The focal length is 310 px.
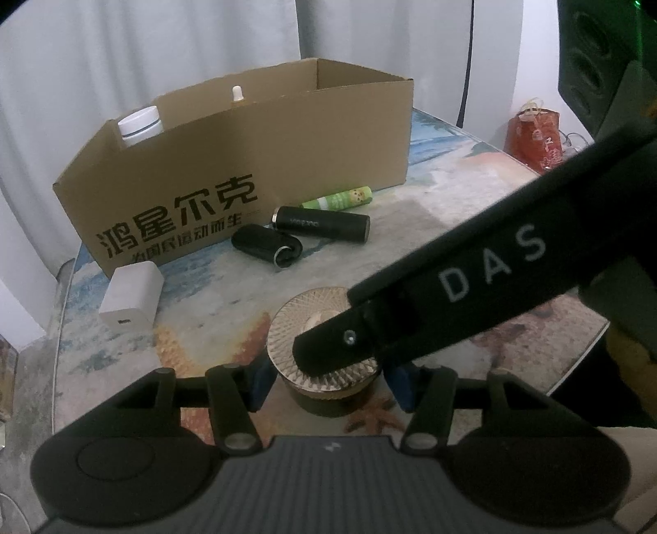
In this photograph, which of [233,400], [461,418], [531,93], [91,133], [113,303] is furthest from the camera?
[531,93]

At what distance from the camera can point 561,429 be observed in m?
0.052

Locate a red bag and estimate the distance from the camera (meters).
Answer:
(534, 140), 0.969 meters

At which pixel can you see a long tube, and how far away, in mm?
(322, 224), 238 mm

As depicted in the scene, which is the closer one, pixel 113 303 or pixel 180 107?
pixel 113 303

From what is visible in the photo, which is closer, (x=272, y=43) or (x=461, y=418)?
(x=461, y=418)

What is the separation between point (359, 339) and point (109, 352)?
20.4 centimetres

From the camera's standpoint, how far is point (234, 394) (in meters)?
0.083

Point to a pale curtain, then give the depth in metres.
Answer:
(164, 62), 0.696 metres

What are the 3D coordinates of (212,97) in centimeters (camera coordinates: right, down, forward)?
(-15.8, -24.5, 33.4)

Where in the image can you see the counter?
(452,206)

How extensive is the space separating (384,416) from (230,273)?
0.156m

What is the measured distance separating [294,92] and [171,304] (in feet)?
1.118

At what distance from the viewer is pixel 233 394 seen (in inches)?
3.27

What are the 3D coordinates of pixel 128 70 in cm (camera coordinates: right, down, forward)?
(-66.2, -68.9, 65.5)

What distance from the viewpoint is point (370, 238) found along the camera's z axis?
0.249 m

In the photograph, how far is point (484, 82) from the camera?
1052mm

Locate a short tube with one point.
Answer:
[267, 247]

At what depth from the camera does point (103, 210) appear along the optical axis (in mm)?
182

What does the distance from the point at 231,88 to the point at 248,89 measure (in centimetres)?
2.4

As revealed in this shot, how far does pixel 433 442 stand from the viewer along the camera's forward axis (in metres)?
0.060

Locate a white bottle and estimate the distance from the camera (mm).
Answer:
[140,125], 262 mm

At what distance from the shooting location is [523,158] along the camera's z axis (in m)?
1.052
